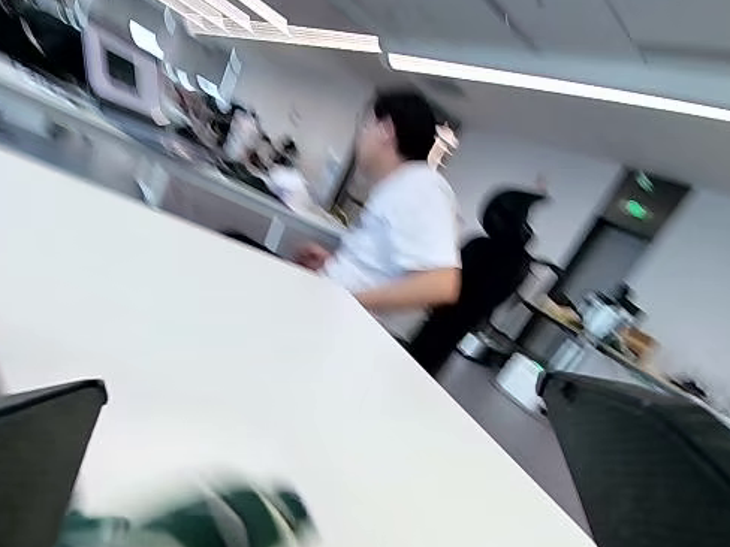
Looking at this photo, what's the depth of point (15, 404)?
around 0.065 m
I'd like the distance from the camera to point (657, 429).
around 0.064 m
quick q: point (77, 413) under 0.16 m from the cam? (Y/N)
Y
